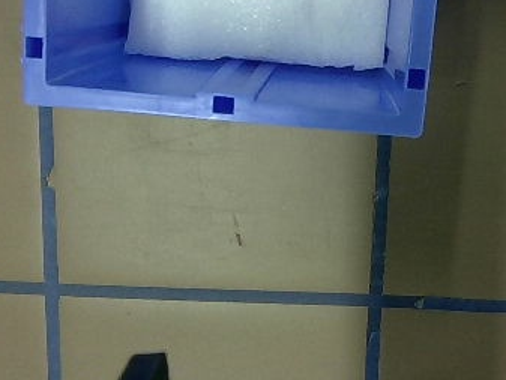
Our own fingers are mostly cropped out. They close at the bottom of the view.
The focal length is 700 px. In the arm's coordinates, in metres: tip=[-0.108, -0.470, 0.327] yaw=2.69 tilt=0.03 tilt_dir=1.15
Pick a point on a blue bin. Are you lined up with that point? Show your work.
Blue bin: at (75, 62)
Going straight down, the gripper lands at: (342, 129)
Gap right in the picture ≈ -0.147 m
Gap up in the picture ≈ 0.059 m
Picture right, in the arm's axes = (cos(yaw), sin(yaw)) = (cos(2.69), sin(2.69)) = (-0.900, 0.436)
Picture up, in the arm's axes = (-sin(yaw), cos(yaw)) = (-0.436, -0.900)
Move = gap right × picture right + gap up × picture up = -0.147 × (-0.900, 0.436) + 0.059 × (-0.436, -0.900) = (0.107, -0.117) m
Goal = tip + move = (-0.108, -0.470) + (0.107, -0.117) = (-0.001, -0.587) m
Distance to move = √(0.107² + (-0.117)²) = 0.159 m
Lined up (within 0.02 m)? 0.159 ≥ 0.02, so no
